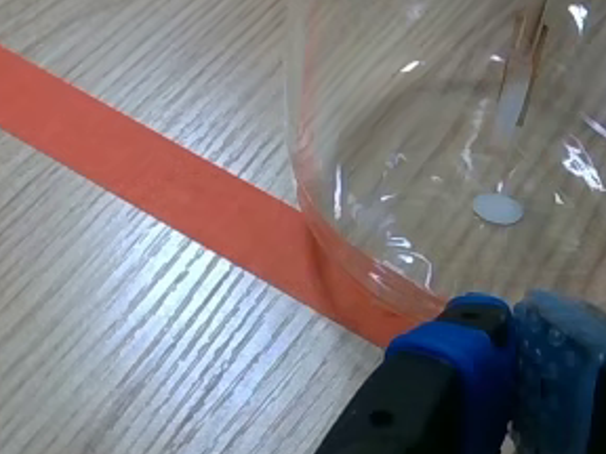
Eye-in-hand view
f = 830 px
The spot at pixel [524, 345] lies at roughly eleven centimetres from the camera.
From the look of it, the spot at pixel [390, 251] is nineteen centimetres from the camera.
The real-world distance between the spot at pixel [228, 133] and the spot at pixel [289, 85] is approximately two centimetres.
The spot at pixel [200, 122] has a depth from the camera of twenty-one centimetres.
The distance between the lens and the spot at pixel [228, 133] is twenty-one centimetres.
A straight line from the spot at pixel [154, 125] to the spot at pixel [524, 345] would be thirteen centimetres long.
